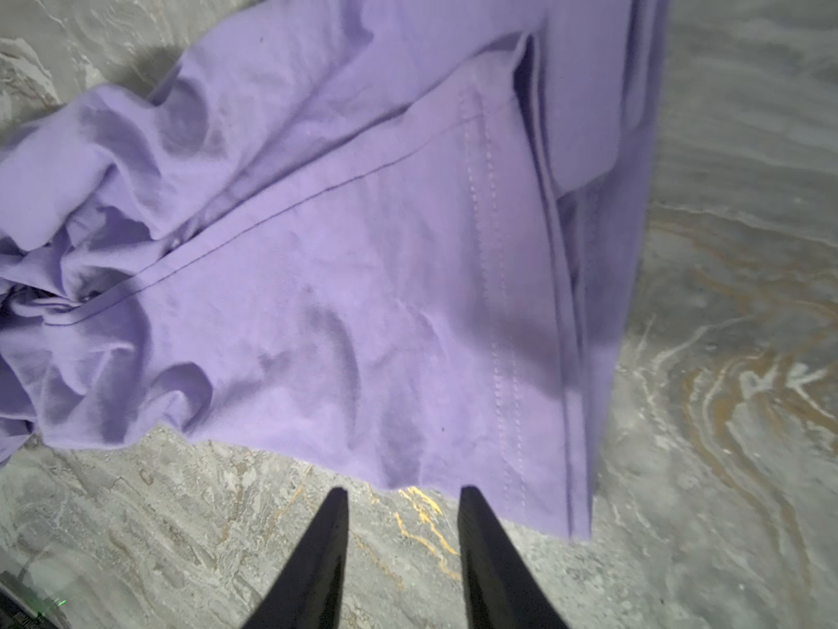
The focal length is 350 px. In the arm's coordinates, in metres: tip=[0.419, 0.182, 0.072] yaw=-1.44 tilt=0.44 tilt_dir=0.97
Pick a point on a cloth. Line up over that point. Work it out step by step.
Cloth: pixel (312, 256)
Spot straight below the gripper: (451, 419)
Gap right in the picture ≈ -0.059 m
Gap up in the picture ≈ 0.061 m
Picture right, in the arm's axes = (cos(yaw), sin(yaw)) = (cos(-1.44), sin(-1.44)) = (0.130, -0.991)
Picture up, in the arm's axes = (-sin(yaw), cos(yaw)) = (0.991, 0.130)
Move = gap right × picture right + gap up × picture up = -0.059 × (0.130, -0.991) + 0.061 × (0.991, 0.130) = (0.053, 0.066) m
Target = tip + move = (0.419, 0.182) + (0.053, 0.066) = (0.472, 0.248) m
Length of the move = √(0.053² + 0.066²) = 0.085 m
Lined up before moving (within 0.02 m)? 0.085 ≥ 0.02, so no
